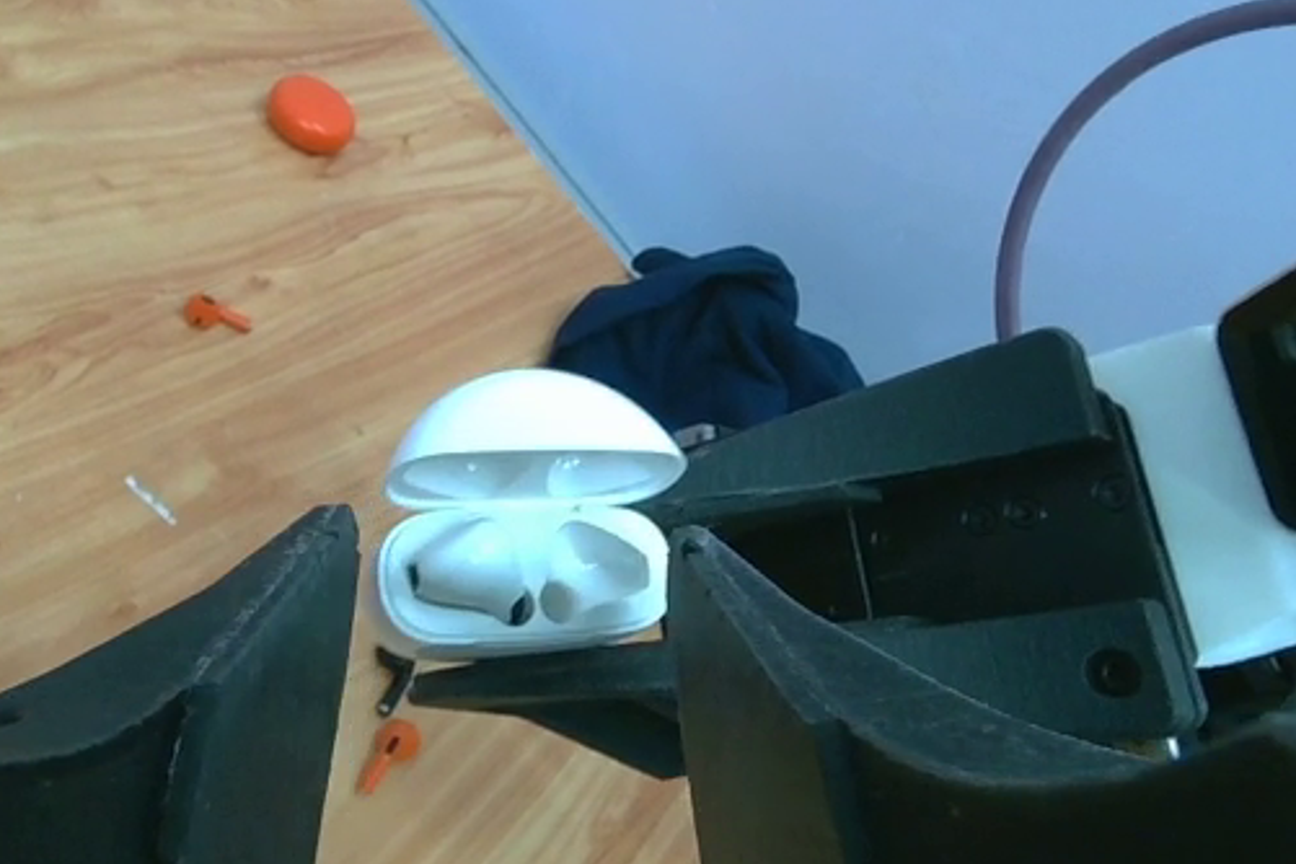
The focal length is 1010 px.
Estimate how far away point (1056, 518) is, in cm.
18.0
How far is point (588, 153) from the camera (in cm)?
77.4
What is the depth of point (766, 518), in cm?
19.6
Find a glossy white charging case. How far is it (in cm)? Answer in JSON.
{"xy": [536, 453], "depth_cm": 14.5}
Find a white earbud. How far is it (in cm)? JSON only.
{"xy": [469, 570], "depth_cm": 14.8}
